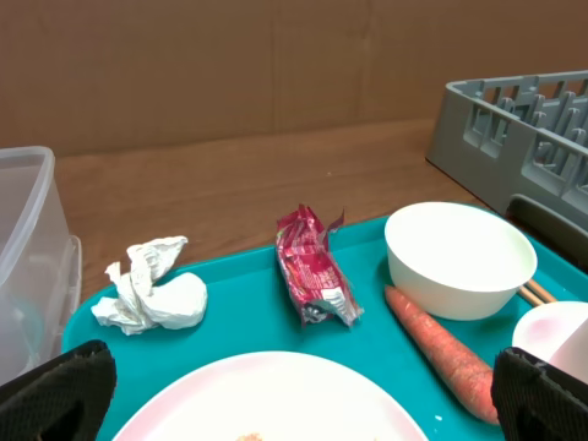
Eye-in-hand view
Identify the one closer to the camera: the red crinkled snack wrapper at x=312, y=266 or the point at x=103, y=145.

the red crinkled snack wrapper at x=312, y=266

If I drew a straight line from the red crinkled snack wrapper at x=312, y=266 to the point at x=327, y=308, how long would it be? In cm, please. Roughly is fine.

5 centimeters

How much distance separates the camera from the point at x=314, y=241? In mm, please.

358 millimeters

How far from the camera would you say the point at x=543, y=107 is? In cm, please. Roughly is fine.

55 centimeters

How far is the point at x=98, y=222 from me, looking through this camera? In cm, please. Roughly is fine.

43 centimeters

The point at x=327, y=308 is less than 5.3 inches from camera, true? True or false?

false

